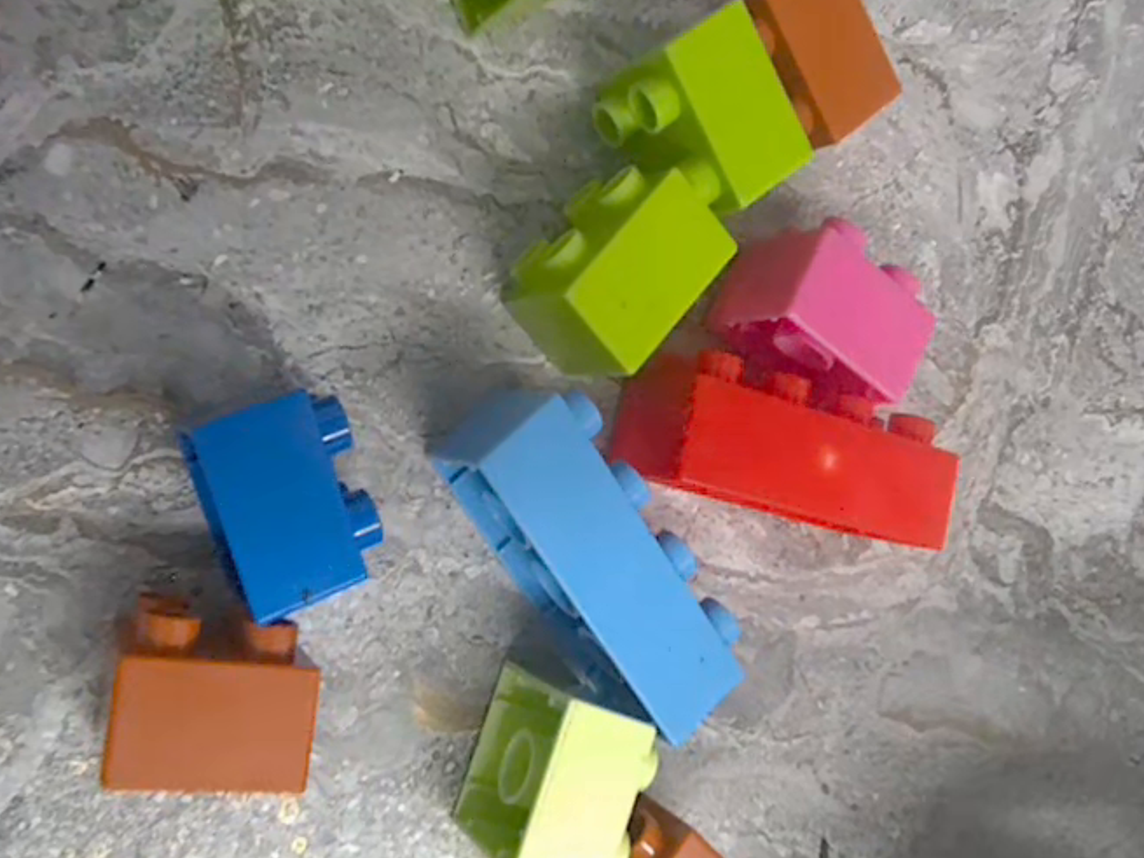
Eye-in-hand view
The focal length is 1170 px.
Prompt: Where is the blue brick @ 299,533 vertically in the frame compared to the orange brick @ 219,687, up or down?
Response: up

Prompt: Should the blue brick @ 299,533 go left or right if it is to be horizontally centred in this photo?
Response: right

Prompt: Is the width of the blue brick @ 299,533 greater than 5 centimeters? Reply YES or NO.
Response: NO.

